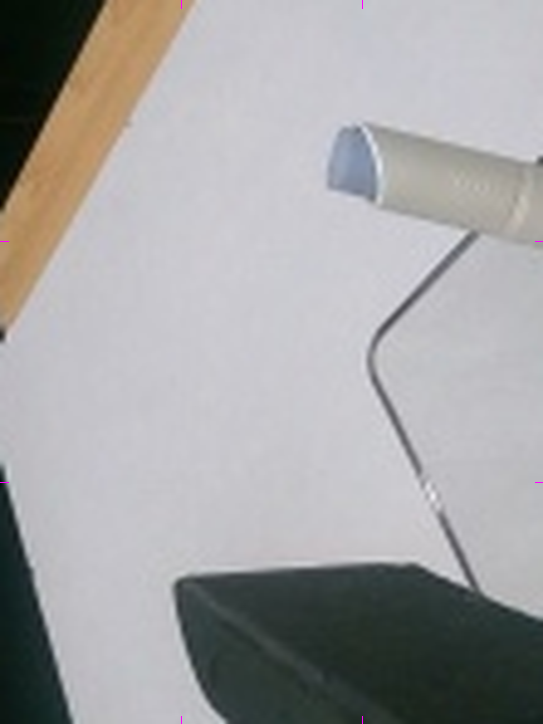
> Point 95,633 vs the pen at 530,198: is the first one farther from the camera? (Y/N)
Y.
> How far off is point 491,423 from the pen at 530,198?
Roughly 5.0 cm in a straight line.
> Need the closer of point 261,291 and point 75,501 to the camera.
It's point 261,291.
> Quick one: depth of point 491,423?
It's about 20.6 cm away.
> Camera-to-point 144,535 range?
Looks like 46.4 cm.
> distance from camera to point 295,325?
Roughly 38.5 cm.
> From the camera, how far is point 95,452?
That's 50.2 cm.
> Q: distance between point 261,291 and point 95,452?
Close to 14.7 cm.
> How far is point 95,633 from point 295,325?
That's roughly 20.0 cm.
